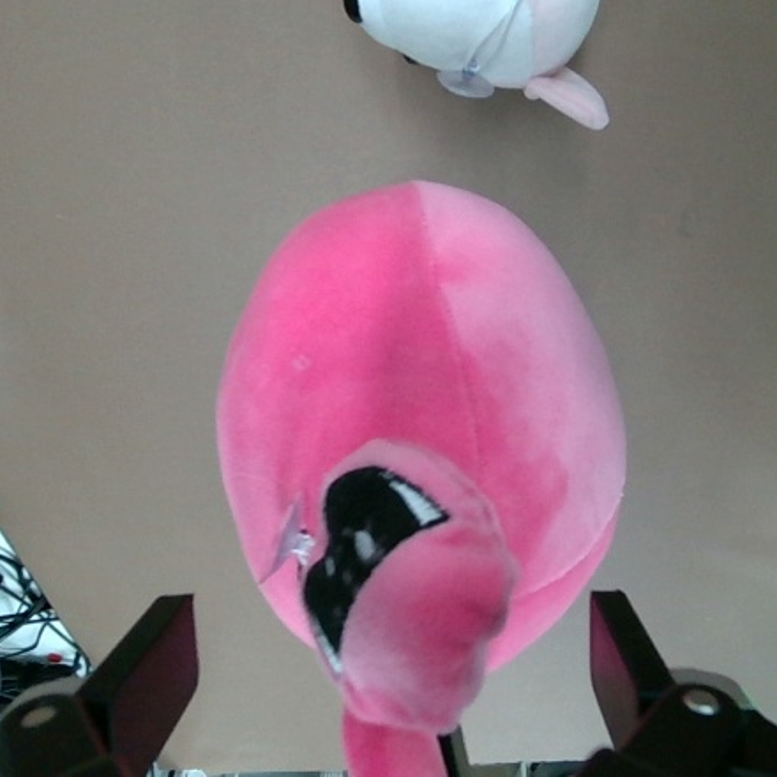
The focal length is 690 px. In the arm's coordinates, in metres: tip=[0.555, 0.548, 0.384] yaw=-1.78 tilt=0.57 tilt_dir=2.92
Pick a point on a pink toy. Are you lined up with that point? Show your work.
Pink toy: pixel (421, 422)
Where the gripper would land: (393, 604)
Error right in the picture ≈ 0.007 m
Error up in the picture ≈ 0.016 m
Picture right, in the arm's axes = (cos(yaw), sin(yaw)) = (cos(-1.78), sin(-1.78)) = (-0.208, -0.978)
Picture up, in the arm's axes = (-sin(yaw), cos(yaw)) = (0.978, -0.208)
Move = error right · picture right + error up · picture up = 0.007 · (-0.208, -0.978) + 0.016 · (0.978, -0.208) = (0.014, -0.010) m
Target = tip + move = (0.555, 0.548) + (0.014, -0.010) = (0.569, 0.538) m
Length of the move = √(0.014² + (-0.010)²) = 0.017 m
Lined up (within 0.02 m)? 0.017 < 0.02, so yes
